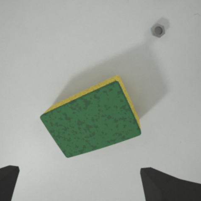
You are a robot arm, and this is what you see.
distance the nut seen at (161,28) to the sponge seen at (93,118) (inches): 4.4
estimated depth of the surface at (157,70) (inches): 6.4
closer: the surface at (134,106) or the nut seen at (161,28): nut seen at (161,28)
